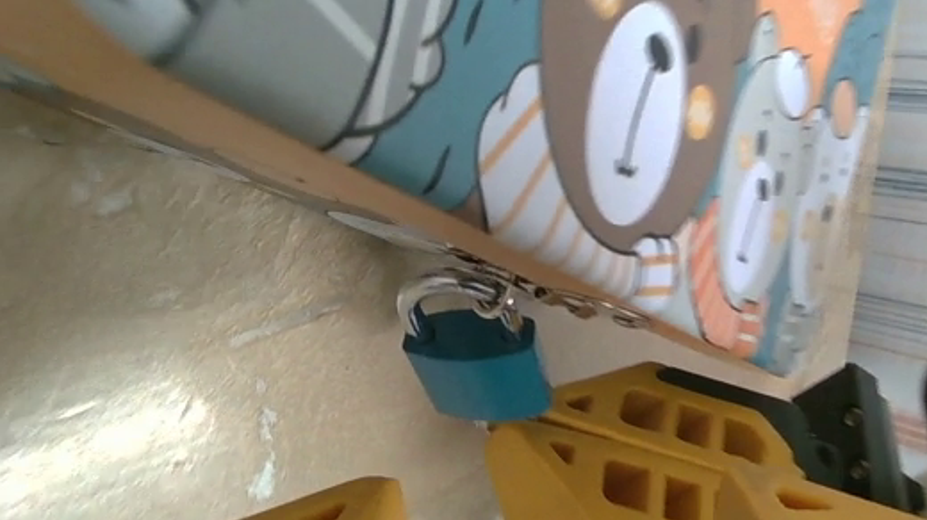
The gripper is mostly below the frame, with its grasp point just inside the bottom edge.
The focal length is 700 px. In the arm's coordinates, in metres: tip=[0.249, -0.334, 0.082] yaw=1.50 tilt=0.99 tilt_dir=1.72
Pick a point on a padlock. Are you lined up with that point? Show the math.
Padlock: pixel (475, 358)
Going straight down, the gripper lands at: (255, 381)
Gap right in the picture: about 0.025 m
Gap up in the picture: about 0.004 m
Picture right, in the arm's axes = (cos(yaw), sin(yaw)) = (cos(1.50), sin(1.50)) = (0.071, 0.997)
Picture up, in the arm's axes = (-sin(yaw), cos(yaw)) = (-0.997, 0.071)
Move = gap right * picture right + gap up * picture up = 0.025 * (0.071, 0.997) + 0.004 * (-0.997, 0.071) = (-0.002, 0.025) m
Goal = tip + move = (0.249, -0.334) + (-0.002, 0.025) = (0.247, -0.309) m
Distance to move = sqrt((-0.002)^2 + 0.025^2) = 0.025 m
Lined up (within 0.02 m)? 0.025 >= 0.02, so no
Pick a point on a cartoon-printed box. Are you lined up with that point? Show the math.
Cartoon-printed box: pixel (578, 56)
Going straight down, the gripper lands at: (255, 381)
Gap right in the picture: about -0.001 m
Gap up in the picture: about 0.059 m
Picture right, in the arm's axes = (cos(yaw), sin(yaw)) = (cos(1.50), sin(1.50)) = (0.071, 0.997)
Picture up, in the arm's axes = (-sin(yaw), cos(yaw)) = (-0.997, 0.071)
Move = gap right * picture right + gap up * picture up = -0.001 * (0.071, 0.997) + 0.059 * (-0.997, 0.071) = (-0.059, 0.003) m
Goal = tip + move = (0.249, -0.334) + (-0.059, 0.003) = (0.190, -0.331) m
Distance to move = sqrt((-0.059)^2 + 0.003^2) = 0.059 m
Lined up (within 0.02 m)? 0.059 >= 0.02, so no
